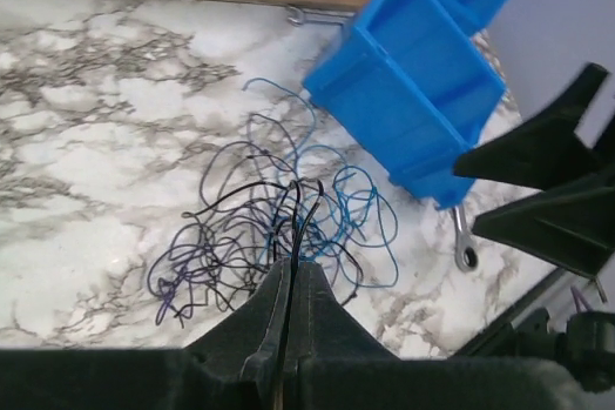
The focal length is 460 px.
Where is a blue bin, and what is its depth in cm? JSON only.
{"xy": [407, 83], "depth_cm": 44.4}
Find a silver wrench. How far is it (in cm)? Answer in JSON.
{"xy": [465, 254], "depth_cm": 60.9}
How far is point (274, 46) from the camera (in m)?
0.505
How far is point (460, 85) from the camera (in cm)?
57.9
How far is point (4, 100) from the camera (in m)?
0.332
